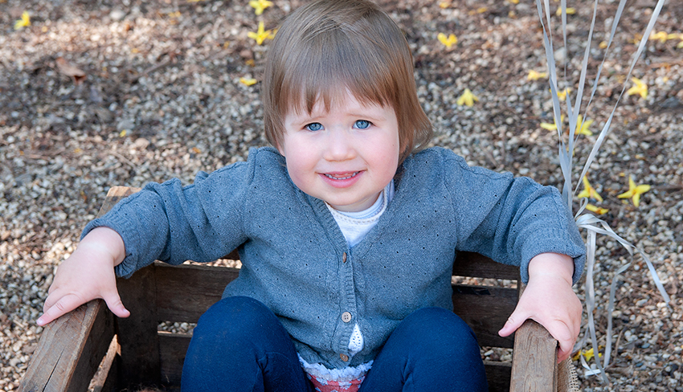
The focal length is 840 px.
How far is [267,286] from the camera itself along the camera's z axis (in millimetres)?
1777

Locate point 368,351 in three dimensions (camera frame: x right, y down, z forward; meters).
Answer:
(0.06, 0.32, 1.73)

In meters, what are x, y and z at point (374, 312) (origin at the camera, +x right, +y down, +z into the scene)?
(0.07, 0.24, 1.74)

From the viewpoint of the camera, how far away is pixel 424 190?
1.70 metres

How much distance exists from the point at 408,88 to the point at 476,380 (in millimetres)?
565

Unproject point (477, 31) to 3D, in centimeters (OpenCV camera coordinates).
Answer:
(53, -64, 324)

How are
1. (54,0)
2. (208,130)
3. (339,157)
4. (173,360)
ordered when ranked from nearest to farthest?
(339,157), (173,360), (208,130), (54,0)

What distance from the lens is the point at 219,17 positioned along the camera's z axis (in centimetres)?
337

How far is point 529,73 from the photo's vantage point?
9.89 ft

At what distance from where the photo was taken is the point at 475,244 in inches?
69.5

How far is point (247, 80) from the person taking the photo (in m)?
3.05

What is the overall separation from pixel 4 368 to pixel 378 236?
3.81ft

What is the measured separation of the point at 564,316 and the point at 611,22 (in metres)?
2.06

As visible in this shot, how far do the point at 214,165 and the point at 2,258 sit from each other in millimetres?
709

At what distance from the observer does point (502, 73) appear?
3.05 meters

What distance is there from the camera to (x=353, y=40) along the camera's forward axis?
1.53m

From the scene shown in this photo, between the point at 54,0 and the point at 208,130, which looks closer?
the point at 208,130

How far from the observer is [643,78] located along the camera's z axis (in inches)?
117

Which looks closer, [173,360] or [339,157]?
[339,157]

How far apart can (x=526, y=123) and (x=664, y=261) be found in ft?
2.32

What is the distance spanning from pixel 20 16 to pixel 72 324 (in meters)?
2.25

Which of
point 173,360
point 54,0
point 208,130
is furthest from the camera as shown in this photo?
point 54,0
